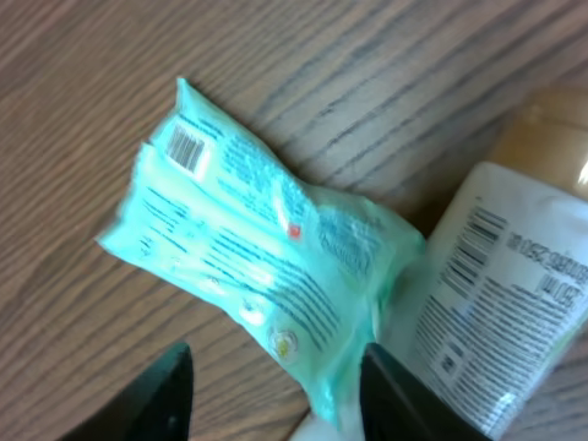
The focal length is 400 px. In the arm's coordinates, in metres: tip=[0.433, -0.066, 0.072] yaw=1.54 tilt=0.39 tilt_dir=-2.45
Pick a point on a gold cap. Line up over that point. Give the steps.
Gold cap: pixel (584, 141)
Going straight down, the gripper lands at: (314, 293)
Offset right in the image ≈ 0.073 m
Offset up in the image ≈ 0.054 m
Image right, in the arm's axes = (cos(yaw), sin(yaw)) = (cos(1.54), sin(1.54)) = (0.031, 1.000)
Image up, in the arm's axes = (-sin(yaw), cos(yaw)) = (-1.000, 0.031)
Move = offset right * image right + offset up * image up = 0.073 * (0.031, 1.000) + 0.054 * (-1.000, 0.031) = (-0.052, 0.075) m
New position = tip + move = (0.433, -0.066) + (-0.052, 0.075) = (0.381, 0.009) m
Distance to move = sqrt((-0.052)^2 + 0.075^2) = 0.091 m
Lined up before moving (within 0.02 m)? 0.091 >= 0.02, so no
